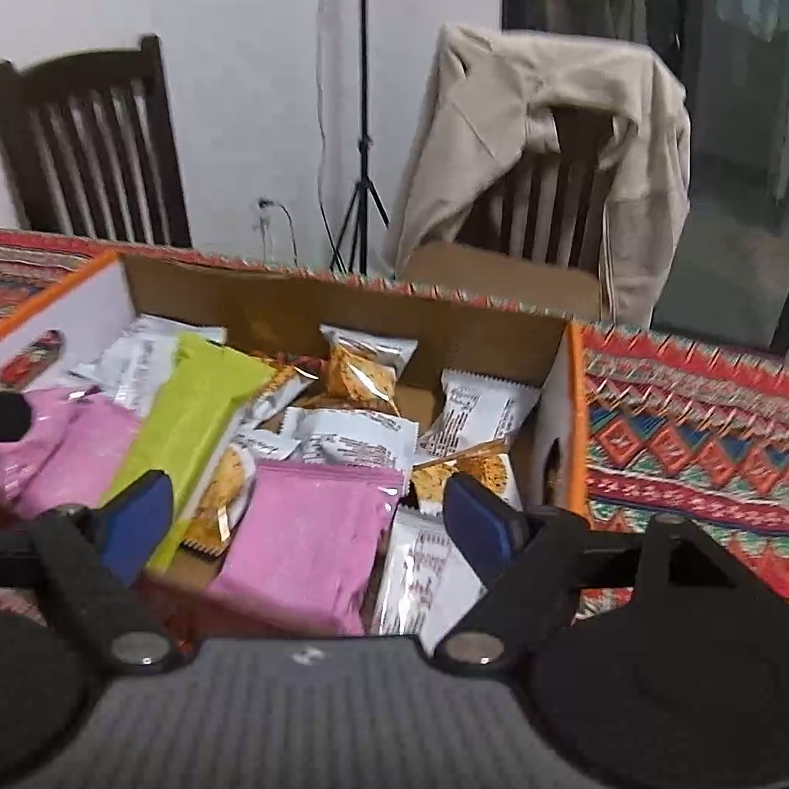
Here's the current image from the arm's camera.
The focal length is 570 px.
Turning the image 90 degrees clockwise, in which half would the snack box at (x=272, y=311) land, bottom or top?
Options: top | bottom
Answer: top
Suppose I mirror this picture across its vertical axis. Would the snack box at (x=272, y=311) then appear on the left or right?
Options: left | right
Answer: right
